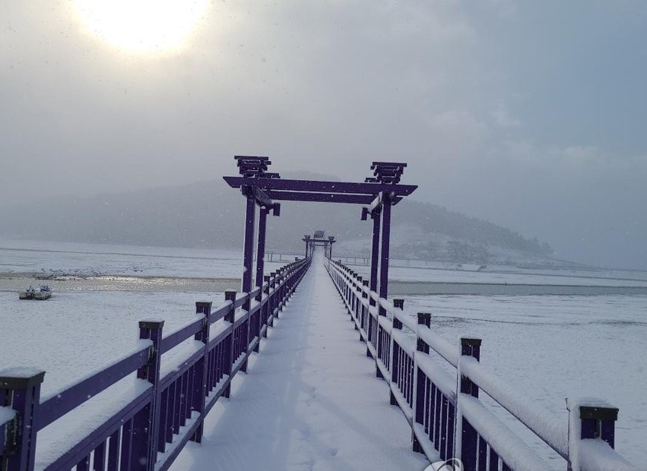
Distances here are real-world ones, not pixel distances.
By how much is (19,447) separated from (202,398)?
2978mm

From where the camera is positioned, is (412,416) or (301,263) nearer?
(412,416)

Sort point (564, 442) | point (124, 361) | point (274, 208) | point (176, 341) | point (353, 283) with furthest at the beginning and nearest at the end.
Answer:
point (274, 208) → point (353, 283) → point (176, 341) → point (124, 361) → point (564, 442)

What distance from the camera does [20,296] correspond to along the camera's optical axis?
1933 cm

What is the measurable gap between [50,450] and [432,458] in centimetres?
283

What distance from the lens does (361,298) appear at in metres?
10.4

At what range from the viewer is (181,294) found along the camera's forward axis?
2516 centimetres

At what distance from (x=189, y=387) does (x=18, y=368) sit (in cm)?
261

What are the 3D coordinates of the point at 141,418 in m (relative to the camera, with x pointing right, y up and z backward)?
(-1.16, -1.17, -3.17)

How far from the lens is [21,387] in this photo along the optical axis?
178 centimetres

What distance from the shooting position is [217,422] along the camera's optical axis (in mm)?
5438

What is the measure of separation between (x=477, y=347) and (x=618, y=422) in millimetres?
5358

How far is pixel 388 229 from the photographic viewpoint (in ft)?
36.6

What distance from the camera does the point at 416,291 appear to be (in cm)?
3498

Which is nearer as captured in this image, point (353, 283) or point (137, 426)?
point (137, 426)

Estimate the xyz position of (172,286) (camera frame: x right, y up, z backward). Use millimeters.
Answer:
(-9286, -3136, -30838)

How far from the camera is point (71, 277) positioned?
34.7 meters

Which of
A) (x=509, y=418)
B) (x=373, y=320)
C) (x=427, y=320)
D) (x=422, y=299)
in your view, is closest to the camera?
(x=427, y=320)

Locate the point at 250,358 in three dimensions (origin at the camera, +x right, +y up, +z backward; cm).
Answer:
(-129, -219, -884)

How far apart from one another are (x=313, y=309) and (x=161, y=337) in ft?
45.3

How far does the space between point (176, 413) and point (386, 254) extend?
7.42m

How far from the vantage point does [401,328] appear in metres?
6.55

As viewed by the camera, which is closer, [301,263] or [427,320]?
[427,320]
